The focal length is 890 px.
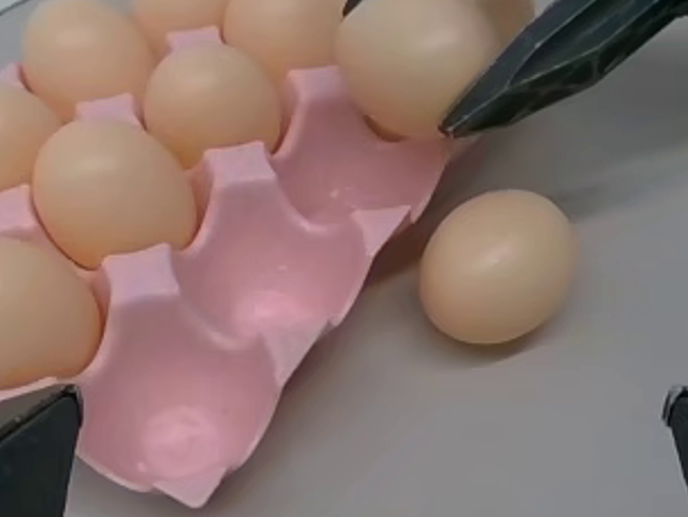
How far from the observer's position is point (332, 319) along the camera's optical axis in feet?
0.708

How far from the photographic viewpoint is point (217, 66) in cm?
24.2

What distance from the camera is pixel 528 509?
7.61 inches

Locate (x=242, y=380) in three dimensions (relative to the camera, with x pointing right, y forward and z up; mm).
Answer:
(-23, 202, -28)

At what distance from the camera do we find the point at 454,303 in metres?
0.221

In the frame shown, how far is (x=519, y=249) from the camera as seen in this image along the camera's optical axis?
0.717 ft

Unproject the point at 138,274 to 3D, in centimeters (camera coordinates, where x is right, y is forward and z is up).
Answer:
(-4.7, 20.5, -0.4)

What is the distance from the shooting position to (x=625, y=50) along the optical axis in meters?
0.222

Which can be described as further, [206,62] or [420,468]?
[206,62]

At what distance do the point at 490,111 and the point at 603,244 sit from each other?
0.180ft

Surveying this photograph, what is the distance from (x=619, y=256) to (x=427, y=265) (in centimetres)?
6.0

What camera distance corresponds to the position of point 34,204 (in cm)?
21.7

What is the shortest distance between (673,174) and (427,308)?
9.7cm

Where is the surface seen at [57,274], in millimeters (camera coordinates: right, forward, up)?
(-65, 201, -4)

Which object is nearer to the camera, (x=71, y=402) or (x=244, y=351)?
(x=71, y=402)

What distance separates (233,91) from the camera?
242 millimetres

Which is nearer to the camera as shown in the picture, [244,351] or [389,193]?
[244,351]

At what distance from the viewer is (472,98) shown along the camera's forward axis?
0.750ft

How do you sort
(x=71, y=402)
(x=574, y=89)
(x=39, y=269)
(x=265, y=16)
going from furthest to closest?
(x=265, y=16)
(x=574, y=89)
(x=39, y=269)
(x=71, y=402)

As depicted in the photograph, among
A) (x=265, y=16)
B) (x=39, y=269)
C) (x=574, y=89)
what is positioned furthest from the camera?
(x=265, y=16)

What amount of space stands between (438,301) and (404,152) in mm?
51

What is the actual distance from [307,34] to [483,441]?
0.433ft

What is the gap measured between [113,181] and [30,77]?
65 mm
